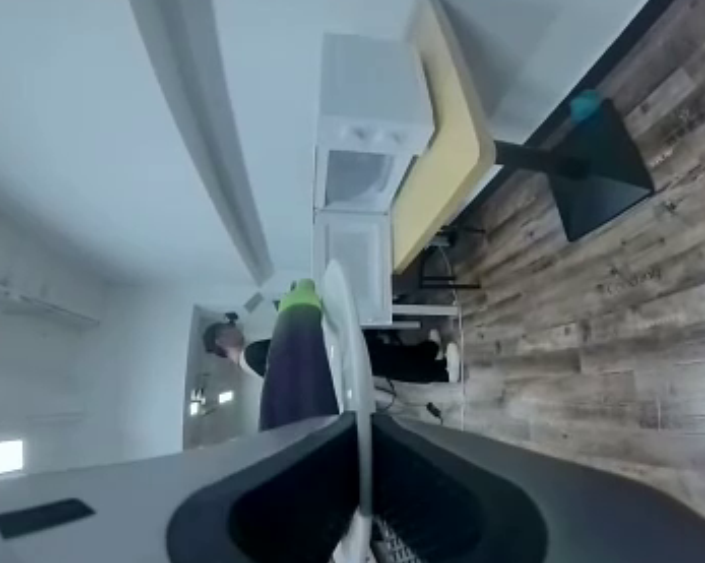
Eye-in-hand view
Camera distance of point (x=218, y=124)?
Measured from the camera, point (x=218, y=124) is 1153 mm away.
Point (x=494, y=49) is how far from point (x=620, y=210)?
Point (x=620, y=210) and point (x=494, y=49) sit about 664 mm from each other.
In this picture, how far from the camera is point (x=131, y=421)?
The distance from the camera to point (x=131, y=421) comes out to 2540 mm.
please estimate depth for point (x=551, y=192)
Point (x=551, y=192) sits 1130 mm from the camera.
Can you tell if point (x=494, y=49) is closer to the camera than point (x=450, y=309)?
Yep
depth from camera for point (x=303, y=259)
Relative to the camera, point (x=303, y=259) sits at a depth of 2732 mm.
